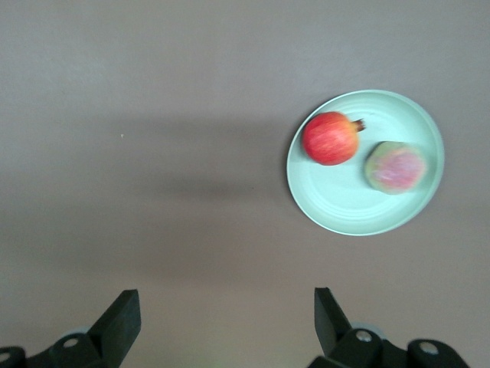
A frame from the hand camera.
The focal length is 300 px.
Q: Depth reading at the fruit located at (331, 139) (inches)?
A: Somewhere near 16.3 in.
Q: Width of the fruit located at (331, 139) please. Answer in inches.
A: The fruit located at (331, 139): about 3.1 in.
